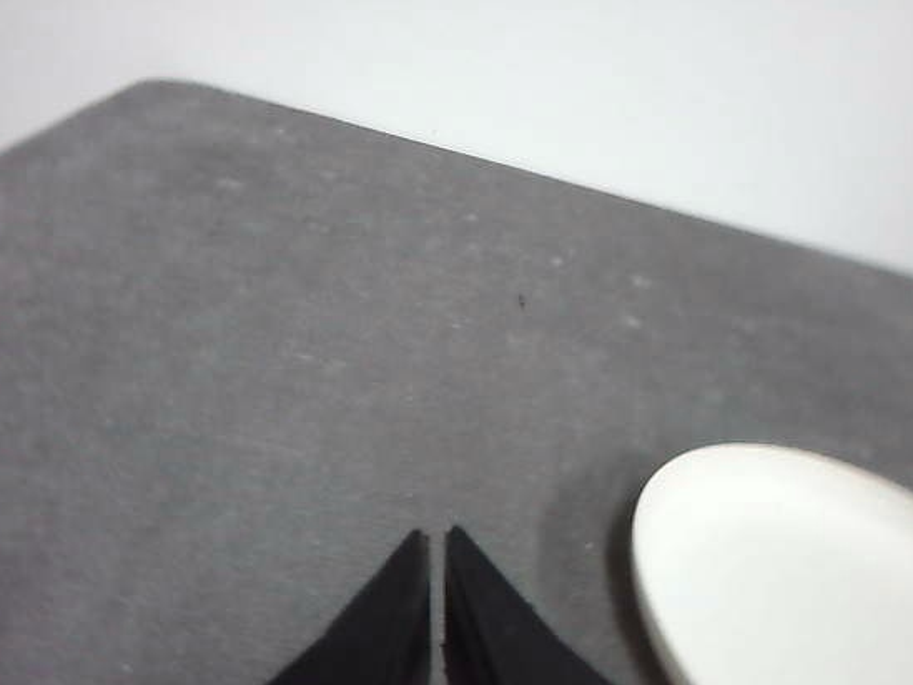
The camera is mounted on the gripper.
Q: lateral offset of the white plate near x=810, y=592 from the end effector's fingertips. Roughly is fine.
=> 15 cm right.
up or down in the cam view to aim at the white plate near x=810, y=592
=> Down.
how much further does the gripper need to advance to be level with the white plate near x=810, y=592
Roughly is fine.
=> 16 cm.
